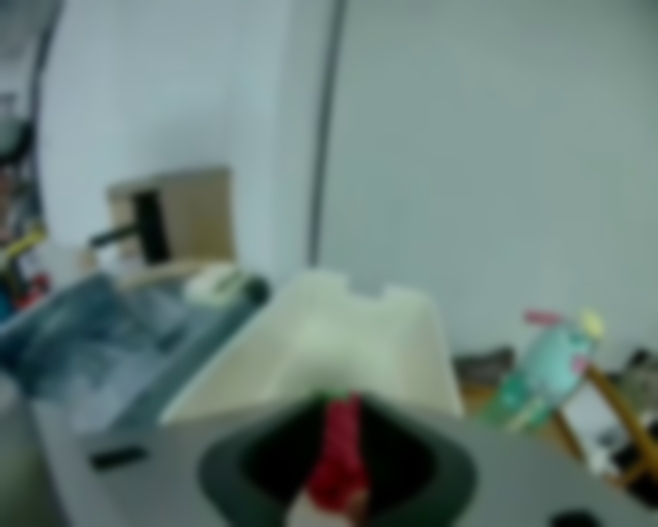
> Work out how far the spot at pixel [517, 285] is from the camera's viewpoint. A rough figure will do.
47 cm
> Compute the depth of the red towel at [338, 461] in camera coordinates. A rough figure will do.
17 cm
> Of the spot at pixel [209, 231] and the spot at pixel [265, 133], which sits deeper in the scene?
The spot at pixel [209, 231]
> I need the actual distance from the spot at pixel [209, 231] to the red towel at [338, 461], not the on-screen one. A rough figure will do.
46 cm
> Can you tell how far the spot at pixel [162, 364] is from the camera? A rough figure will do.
18 cm
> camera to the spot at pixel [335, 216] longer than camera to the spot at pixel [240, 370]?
Yes
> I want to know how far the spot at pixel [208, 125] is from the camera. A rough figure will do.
37 cm
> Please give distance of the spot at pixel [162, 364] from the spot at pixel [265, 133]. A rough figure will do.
37 cm
